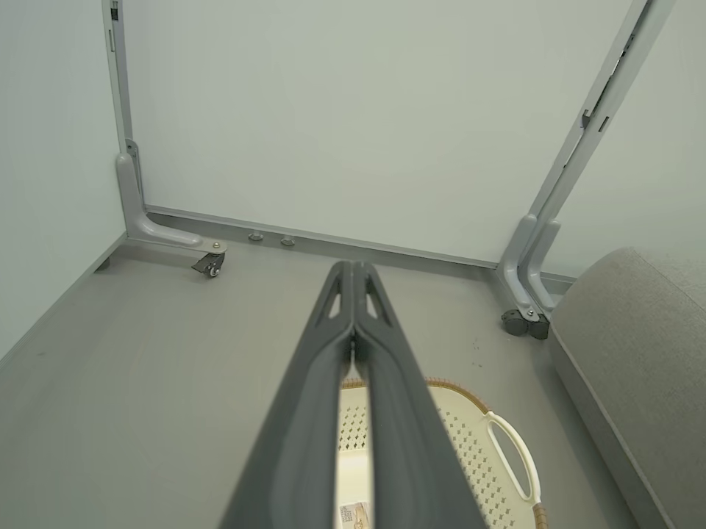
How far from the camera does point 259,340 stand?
708mm

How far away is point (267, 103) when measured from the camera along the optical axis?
0.734m

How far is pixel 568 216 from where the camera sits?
915 millimetres

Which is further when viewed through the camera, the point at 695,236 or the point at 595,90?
the point at 695,236

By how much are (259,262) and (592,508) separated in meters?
0.800

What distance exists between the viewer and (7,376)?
541mm

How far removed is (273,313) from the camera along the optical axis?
774 mm

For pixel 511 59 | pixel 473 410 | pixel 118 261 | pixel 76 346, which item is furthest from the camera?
pixel 118 261

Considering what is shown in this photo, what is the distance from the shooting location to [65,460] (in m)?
0.474

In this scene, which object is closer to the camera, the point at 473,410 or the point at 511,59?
the point at 473,410

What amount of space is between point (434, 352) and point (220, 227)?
632 millimetres

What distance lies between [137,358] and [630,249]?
89.5 cm

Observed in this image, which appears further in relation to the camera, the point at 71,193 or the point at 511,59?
the point at 511,59

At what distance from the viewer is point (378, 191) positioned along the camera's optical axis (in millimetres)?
860

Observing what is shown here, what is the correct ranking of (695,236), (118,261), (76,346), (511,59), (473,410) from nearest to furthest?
(473,410)
(76,346)
(511,59)
(118,261)
(695,236)

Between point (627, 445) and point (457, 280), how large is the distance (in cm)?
54.3

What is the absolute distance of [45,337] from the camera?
60.8 centimetres

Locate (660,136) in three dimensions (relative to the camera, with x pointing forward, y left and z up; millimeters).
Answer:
(802, -695, 290)

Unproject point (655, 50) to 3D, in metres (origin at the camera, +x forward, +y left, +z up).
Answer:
(0.705, -0.613, 0.434)

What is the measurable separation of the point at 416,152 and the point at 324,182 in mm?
220

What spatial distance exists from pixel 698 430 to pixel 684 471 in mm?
57

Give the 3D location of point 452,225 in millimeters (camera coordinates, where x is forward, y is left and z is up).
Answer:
(921, -253, 100)

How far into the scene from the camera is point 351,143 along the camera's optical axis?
0.792 metres
